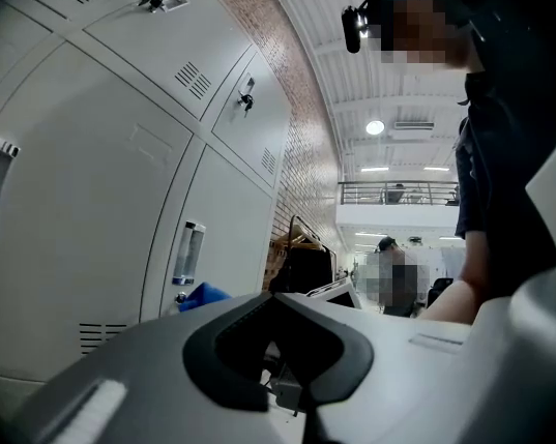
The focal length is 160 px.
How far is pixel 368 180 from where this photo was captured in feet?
17.339

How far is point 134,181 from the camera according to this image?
0.154m

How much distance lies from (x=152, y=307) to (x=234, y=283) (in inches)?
7.07

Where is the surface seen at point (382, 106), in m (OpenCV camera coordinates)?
(2.996, -3.263, 3.341)

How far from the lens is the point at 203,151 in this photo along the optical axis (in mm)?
250

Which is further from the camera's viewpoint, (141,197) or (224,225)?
(224,225)

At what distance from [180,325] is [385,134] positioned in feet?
19.546

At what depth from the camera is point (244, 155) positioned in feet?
1.167

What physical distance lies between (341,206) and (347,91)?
3.600 m

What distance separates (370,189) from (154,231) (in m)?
6.178

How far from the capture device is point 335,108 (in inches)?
150.14

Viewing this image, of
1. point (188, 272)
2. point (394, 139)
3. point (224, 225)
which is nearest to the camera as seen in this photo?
point (188, 272)

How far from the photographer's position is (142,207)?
6.54 inches

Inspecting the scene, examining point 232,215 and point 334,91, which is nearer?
point 232,215

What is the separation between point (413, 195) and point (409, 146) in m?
1.686

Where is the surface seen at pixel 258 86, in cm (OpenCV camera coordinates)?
(-5.8, -42.2, 39.0)

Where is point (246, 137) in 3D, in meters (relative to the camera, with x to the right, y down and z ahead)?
(-0.077, -0.215, 0.359)

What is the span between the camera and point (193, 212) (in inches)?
9.44

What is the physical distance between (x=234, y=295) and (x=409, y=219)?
18.854 feet

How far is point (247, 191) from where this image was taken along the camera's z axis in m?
0.371

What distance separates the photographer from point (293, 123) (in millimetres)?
1922

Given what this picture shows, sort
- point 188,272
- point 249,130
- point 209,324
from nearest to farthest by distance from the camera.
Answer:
point 209,324 < point 188,272 < point 249,130
